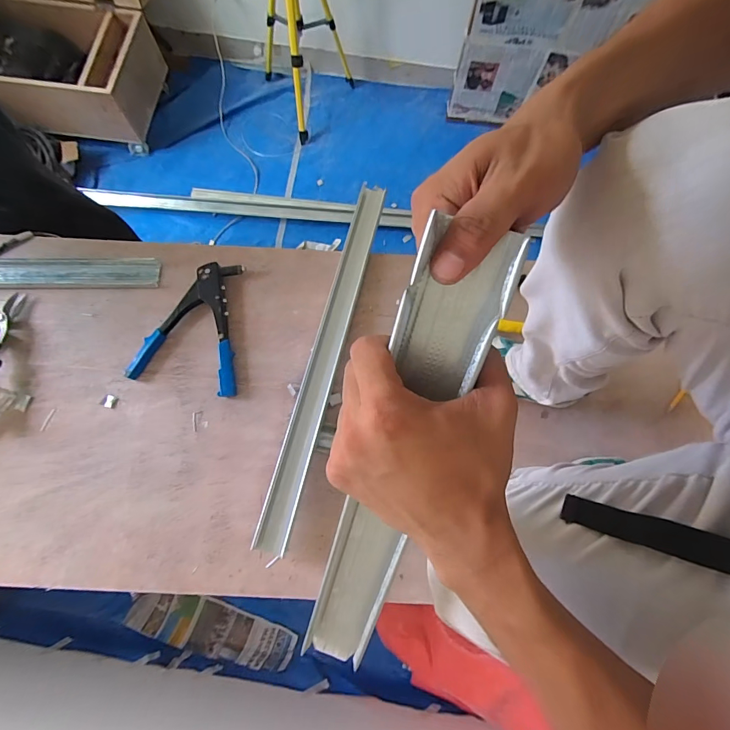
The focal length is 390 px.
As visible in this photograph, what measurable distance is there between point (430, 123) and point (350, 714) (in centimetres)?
212.4

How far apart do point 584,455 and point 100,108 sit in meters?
1.890

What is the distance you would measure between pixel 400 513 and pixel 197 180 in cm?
180.0

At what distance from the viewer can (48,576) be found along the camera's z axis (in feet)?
1.971

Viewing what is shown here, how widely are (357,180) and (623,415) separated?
142.0 centimetres

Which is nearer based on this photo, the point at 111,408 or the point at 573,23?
the point at 111,408

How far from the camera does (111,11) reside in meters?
1.474

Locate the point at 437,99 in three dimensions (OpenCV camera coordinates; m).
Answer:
(0.319, -1.172, 1.734)

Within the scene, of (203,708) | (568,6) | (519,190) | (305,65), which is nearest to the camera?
(519,190)

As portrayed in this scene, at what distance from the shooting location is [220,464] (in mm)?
652

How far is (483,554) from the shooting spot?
197 millimetres

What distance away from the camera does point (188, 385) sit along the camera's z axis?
0.683 m

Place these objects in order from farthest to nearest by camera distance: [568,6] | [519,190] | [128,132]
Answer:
[128,132] > [568,6] > [519,190]

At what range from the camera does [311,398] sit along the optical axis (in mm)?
672

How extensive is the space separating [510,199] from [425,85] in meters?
1.981

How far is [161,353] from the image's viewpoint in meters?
0.698

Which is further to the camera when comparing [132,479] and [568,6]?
[568,6]

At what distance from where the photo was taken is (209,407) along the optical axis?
0.675 metres

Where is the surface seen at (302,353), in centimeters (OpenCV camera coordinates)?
(-11.4, -2.1, 71.0)

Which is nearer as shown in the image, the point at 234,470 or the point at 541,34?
the point at 234,470

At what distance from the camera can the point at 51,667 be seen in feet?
3.234

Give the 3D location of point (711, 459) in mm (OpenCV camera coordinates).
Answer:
(310, 85, 352)

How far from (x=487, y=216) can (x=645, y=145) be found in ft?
0.390
